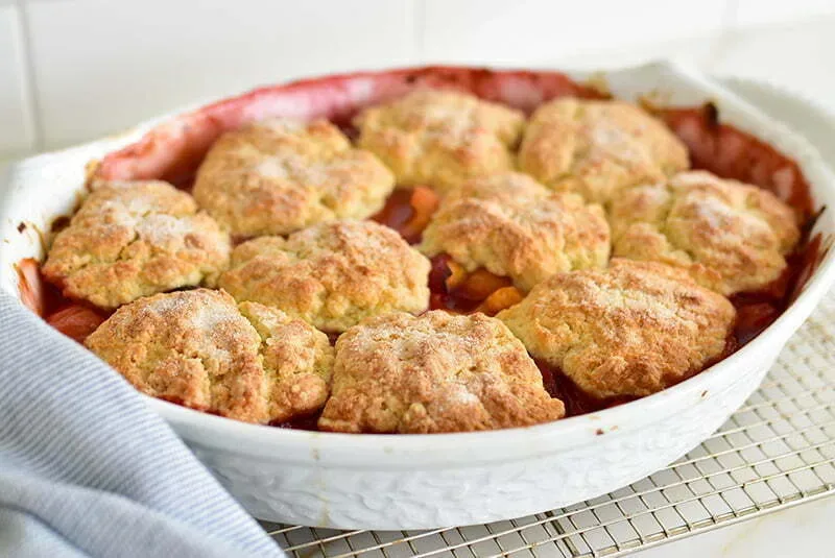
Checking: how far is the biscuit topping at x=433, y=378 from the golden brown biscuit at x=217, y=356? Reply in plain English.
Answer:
Just about 7.1 centimetres.
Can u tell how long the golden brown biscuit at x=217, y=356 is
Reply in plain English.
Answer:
Around 7.6 centimetres, longest side.
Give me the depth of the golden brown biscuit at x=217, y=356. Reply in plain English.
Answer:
That's 50.3 centimetres.
